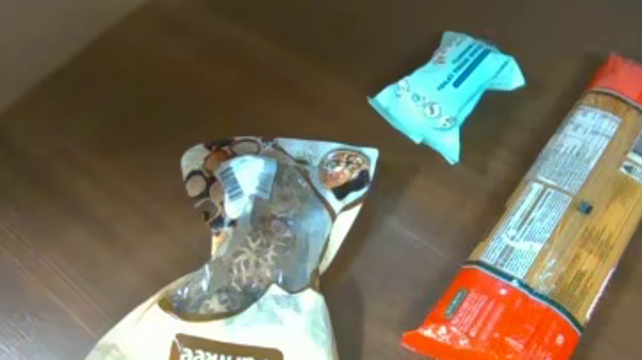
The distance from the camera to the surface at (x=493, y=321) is 0.33 m.
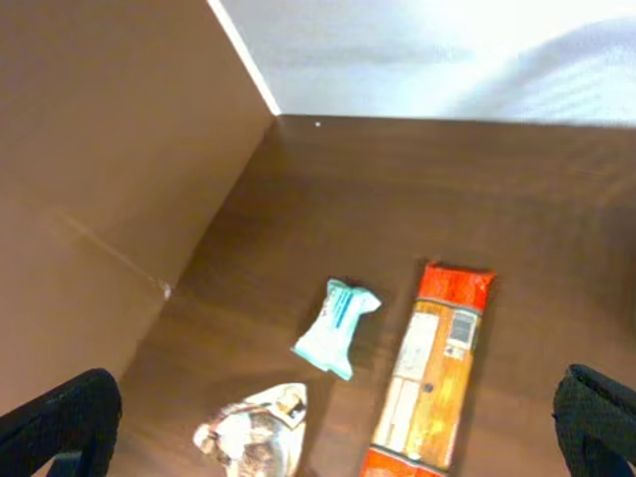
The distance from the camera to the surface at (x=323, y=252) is 0.66 m.
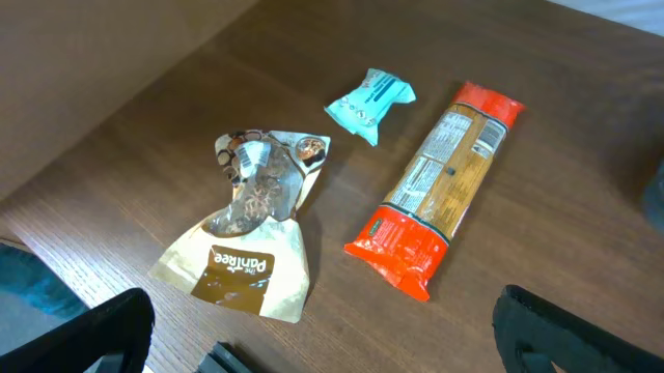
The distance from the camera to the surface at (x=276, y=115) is 0.48 m.
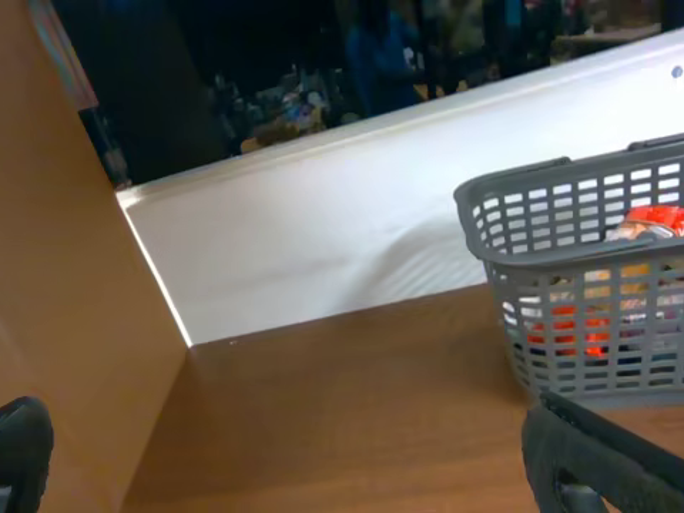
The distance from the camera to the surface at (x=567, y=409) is 0.09 m.
